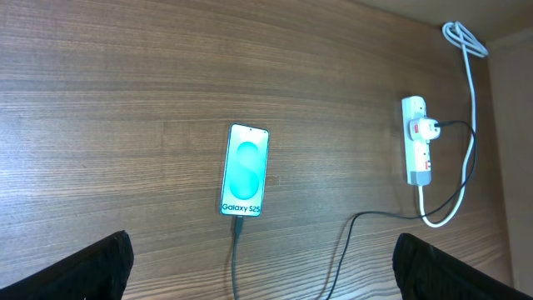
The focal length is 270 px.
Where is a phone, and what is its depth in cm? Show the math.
Location: (246, 153)
Opposite edges: (239, 215), (250, 127)
Size in the image = √((250 - 239)² + (215 - 127)²) = 89 px
True size ≈ 14.4 cm
Distance = focal length × true size / size in the image = 270 × 14.4 / 89 = 43.7 cm
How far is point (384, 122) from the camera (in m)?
0.602
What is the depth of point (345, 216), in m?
0.530
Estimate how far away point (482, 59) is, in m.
0.821
